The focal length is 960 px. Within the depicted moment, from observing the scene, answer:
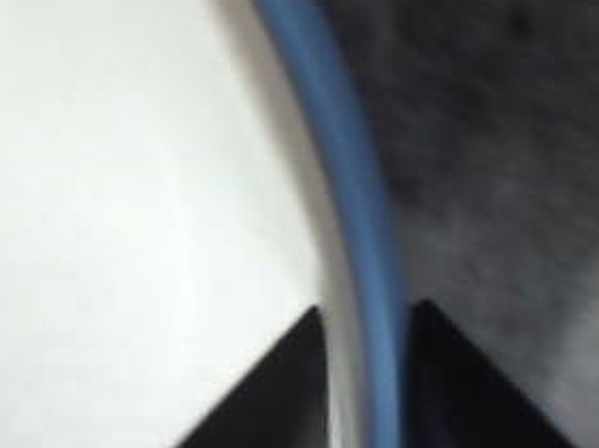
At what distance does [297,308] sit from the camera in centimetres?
14.5

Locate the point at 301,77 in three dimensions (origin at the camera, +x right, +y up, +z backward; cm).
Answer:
(0.0, 2.0, -13.1)

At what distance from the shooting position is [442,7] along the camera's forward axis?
0.409 ft

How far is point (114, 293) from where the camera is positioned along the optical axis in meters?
0.163

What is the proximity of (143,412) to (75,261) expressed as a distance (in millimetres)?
28

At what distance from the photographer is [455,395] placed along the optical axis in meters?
0.098

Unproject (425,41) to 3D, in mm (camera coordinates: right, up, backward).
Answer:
(17, 25, -128)

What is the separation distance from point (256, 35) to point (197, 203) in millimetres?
31

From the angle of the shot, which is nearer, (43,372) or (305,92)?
(305,92)

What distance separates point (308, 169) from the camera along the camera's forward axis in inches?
5.33

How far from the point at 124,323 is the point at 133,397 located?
1.4 cm

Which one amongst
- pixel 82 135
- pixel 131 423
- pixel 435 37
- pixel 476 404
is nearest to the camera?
pixel 476 404

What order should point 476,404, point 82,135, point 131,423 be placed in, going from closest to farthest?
point 476,404
point 82,135
point 131,423

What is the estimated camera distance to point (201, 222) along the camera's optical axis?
149 millimetres

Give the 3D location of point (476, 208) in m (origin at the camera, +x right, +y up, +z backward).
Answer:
(0.025, 0.002, -0.136)

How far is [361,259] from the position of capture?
135 millimetres

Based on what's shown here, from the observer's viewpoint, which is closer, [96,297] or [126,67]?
[126,67]

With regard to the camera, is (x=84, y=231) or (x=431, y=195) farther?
(x=84, y=231)

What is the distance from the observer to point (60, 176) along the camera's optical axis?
15.8 cm

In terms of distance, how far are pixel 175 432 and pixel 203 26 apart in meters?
0.071

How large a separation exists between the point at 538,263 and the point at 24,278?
0.290 feet

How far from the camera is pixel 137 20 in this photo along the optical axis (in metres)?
0.138
